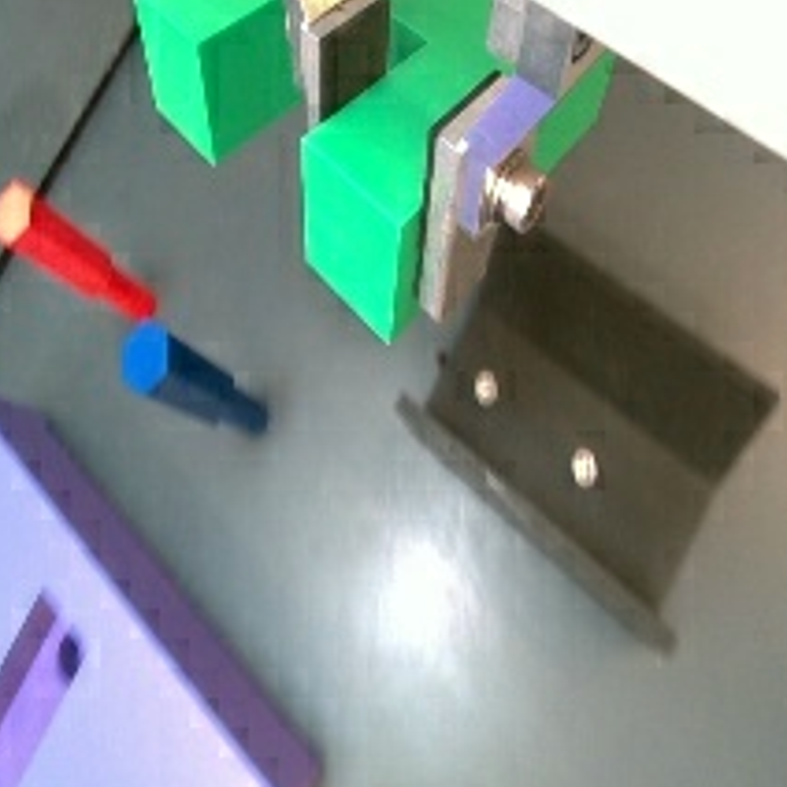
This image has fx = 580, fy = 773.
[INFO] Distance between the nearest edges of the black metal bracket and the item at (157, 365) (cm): 8 centimetres
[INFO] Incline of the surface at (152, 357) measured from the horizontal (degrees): 2 deg
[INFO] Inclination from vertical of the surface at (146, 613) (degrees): 1 deg
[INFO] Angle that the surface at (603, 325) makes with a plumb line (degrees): 40 deg
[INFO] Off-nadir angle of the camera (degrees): 16 deg
